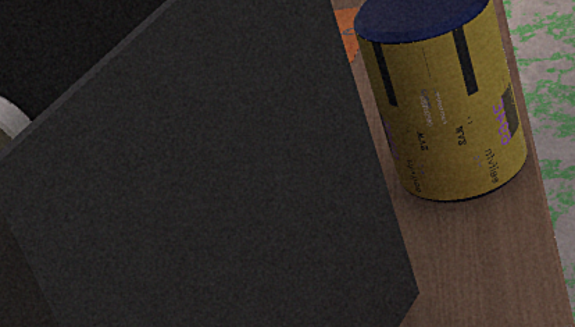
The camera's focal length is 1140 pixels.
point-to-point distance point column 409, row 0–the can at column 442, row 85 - 5.2 centimetres
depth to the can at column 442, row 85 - 59.7 centimetres
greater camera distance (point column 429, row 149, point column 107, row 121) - point column 429, row 149
